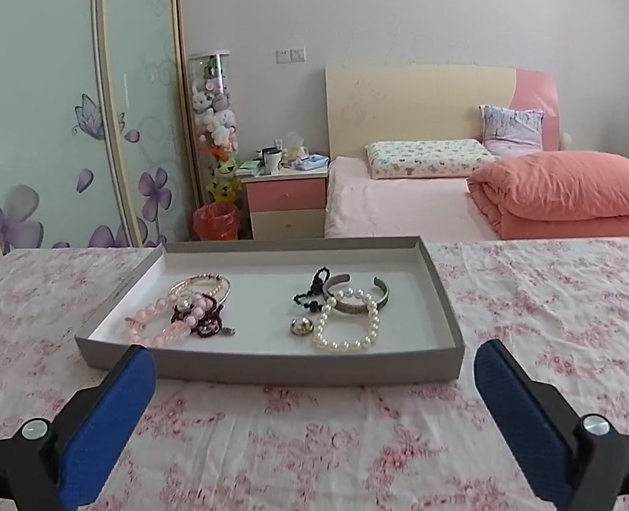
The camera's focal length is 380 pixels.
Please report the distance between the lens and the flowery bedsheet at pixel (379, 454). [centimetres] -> ~22.2 centimetres
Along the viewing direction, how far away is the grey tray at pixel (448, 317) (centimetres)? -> ~30.9 centimetres
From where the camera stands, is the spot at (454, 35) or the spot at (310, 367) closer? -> The spot at (310, 367)
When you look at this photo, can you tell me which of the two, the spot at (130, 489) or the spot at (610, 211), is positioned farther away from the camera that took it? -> The spot at (610, 211)
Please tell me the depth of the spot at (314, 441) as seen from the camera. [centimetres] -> ~23.7 centimetres
